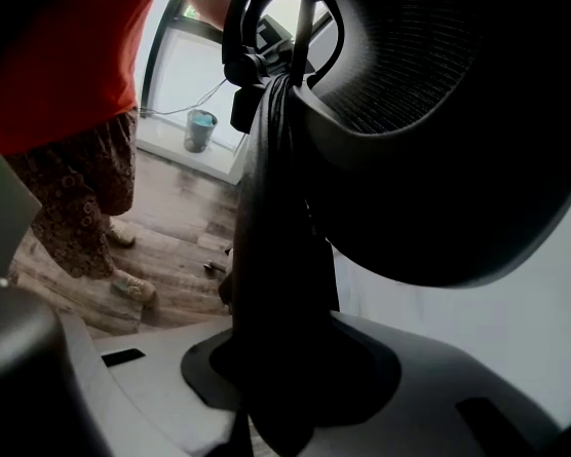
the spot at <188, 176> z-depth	41.8 in
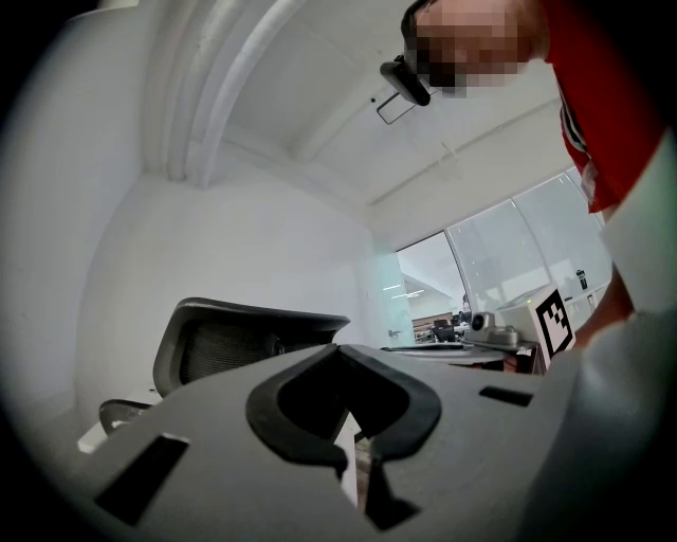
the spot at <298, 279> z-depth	56.3 in
